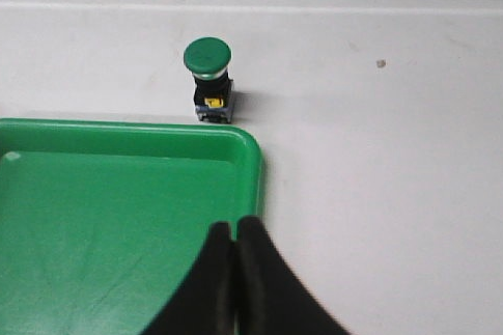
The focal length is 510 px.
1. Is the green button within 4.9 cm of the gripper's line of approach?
yes
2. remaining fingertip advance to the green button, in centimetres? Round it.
29 cm
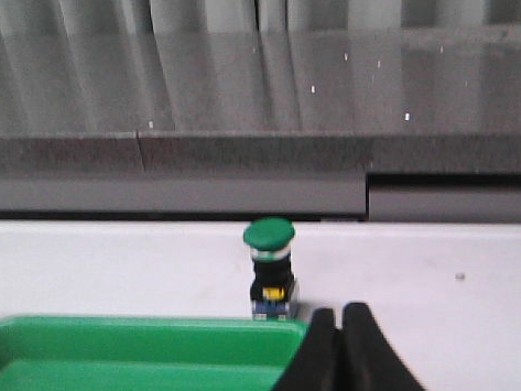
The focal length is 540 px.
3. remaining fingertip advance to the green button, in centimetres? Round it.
26 cm
